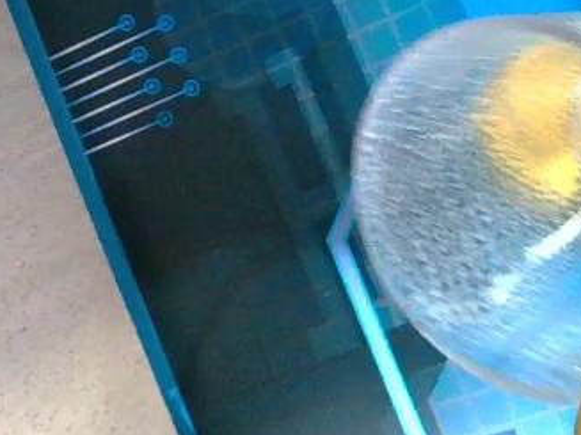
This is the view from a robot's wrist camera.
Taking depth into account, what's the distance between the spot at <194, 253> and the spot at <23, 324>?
approximately 24.9 cm
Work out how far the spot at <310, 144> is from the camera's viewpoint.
approximately 69.7 cm
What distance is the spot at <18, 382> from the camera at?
approximately 47.0 cm
